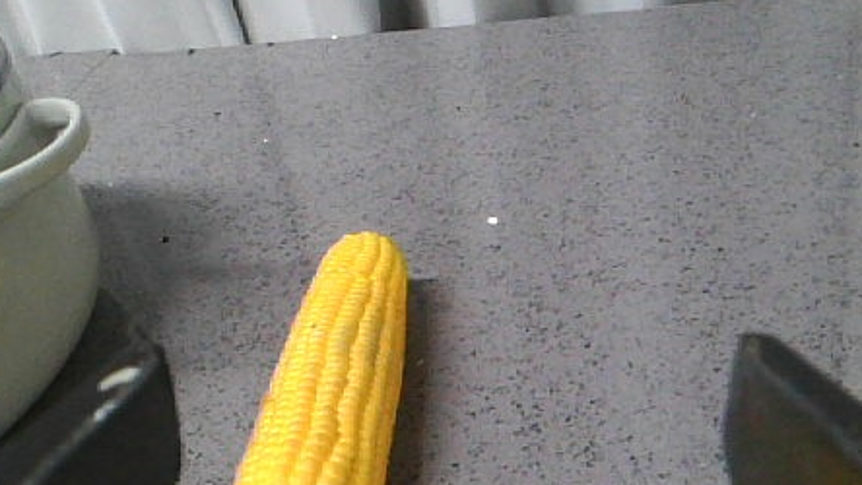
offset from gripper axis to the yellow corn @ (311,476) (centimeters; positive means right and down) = (-4.1, 13.3)
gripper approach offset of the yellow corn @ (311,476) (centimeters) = 14.9
